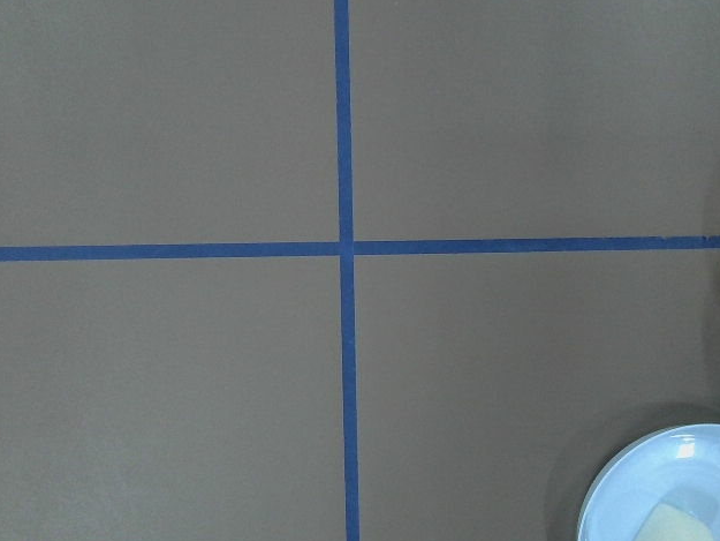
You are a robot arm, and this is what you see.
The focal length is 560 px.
Depth of the spot at <91, 243> from the viewer?
Answer:
42.2 centimeters
Looking at this photo, what's the depth of the spot at <226, 397>?
Answer:
42.3 centimeters
Compute the norm of the vector from the spot at <91, 243> to the spot at <226, 46>.
Answer:
17.0 centimeters
Can you estimate how far the spot at <33, 68> is from the spot at <659, 272>?
Answer:
46.9 centimeters
What's the depth to the spot at <560, 422>?
Answer:
41.7 centimeters
